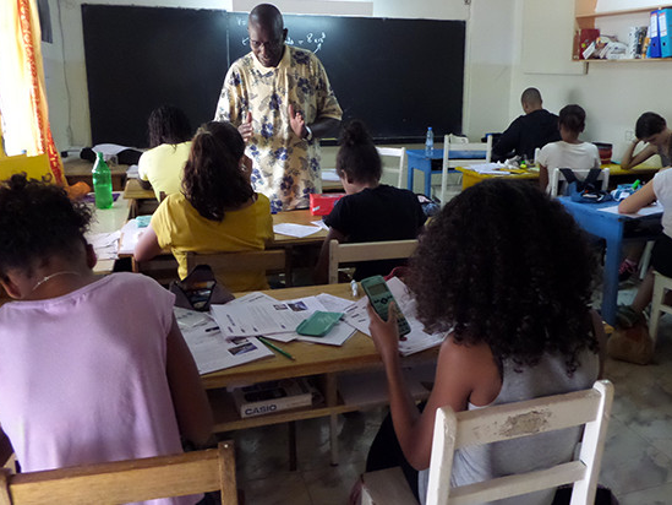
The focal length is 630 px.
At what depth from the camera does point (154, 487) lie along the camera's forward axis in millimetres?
921

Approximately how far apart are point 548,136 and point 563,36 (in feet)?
3.52

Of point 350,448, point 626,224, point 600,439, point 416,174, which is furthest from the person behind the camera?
point 416,174

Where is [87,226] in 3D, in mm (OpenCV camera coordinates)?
(-494, -52, 1284)

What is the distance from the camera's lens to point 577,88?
566 centimetres

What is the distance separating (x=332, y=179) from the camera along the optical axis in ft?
14.5

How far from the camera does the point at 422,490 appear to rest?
4.43 feet

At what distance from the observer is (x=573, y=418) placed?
1076mm

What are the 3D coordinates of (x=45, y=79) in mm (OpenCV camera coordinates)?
(-2175, -1300, 4852)

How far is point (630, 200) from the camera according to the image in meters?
3.20

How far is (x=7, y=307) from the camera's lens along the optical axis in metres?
1.06

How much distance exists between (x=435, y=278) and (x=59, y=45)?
15.8ft

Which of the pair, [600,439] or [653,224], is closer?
[600,439]

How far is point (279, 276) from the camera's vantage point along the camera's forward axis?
13.6ft

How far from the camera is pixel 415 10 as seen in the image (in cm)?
587

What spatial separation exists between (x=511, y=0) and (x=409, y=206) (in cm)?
448

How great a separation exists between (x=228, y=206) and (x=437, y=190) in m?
4.29

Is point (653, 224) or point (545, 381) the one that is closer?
point (545, 381)

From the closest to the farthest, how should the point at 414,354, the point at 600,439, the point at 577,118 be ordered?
the point at 600,439, the point at 414,354, the point at 577,118

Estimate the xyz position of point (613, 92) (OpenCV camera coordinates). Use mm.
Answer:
(2347, -1350, 5270)

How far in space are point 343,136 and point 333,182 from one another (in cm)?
152

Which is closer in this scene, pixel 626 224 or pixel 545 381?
pixel 545 381

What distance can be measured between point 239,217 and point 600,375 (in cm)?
143
